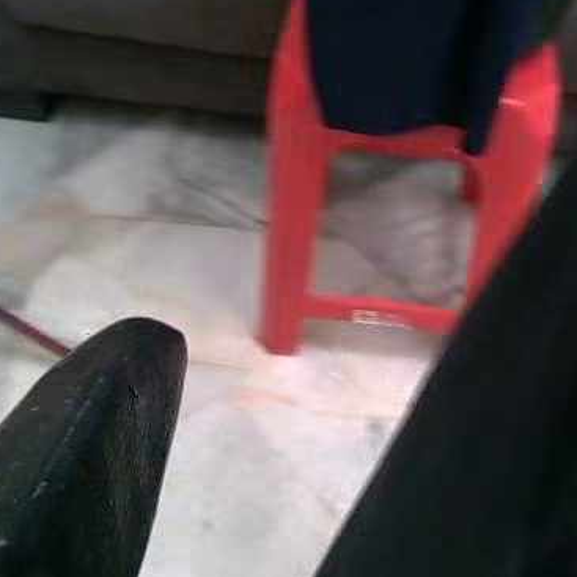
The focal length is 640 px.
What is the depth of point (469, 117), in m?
0.540
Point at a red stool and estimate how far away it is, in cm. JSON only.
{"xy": [503, 180], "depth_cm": 61.7}
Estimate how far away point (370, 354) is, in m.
0.888
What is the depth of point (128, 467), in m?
0.075
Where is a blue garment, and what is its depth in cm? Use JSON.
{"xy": [423, 18], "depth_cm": 44.8}
